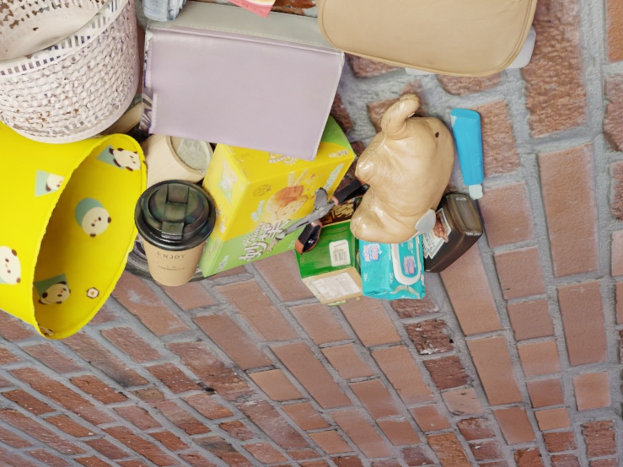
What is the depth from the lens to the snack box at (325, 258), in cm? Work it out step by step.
Edges: (335, 205), (340, 304)
True span across the view ≈ 13.9 cm
Span in the image = √((340 - 335)² + (304 - 205)²) = 99 px
Focal length ≈ 770 px
Distance = focal length · true span / span in the image = 770 · 13.9 / 99 = 108.1 cm
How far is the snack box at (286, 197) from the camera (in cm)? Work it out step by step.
Edges: (205, 188), (354, 152)
True span across the view ≈ 19.1 cm
Span in the image = √((354 - 205)² + (188 - 152)²) = 153 px
Distance = focal length · true span / span in the image = 770 · 19.1 / 153 = 96.1 cm
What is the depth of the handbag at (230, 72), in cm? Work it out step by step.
Edges: (143, 57), (337, 91)
True span across the view ≈ 20.6 cm
Span in the image = √((337 - 143)² + (91 - 57)²) = 197 px
Distance = focal length · true span / span in the image = 770 · 20.6 / 197 = 80.5 cm
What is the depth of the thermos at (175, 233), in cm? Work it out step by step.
Edges: (175, 180), (175, 286)
True span across the view ≈ 12.6 cm
Span in the image = 286 - 180 = 106 px
Distance = focal length · true span / span in the image = 770 · 12.6 / 106 = 91.5 cm
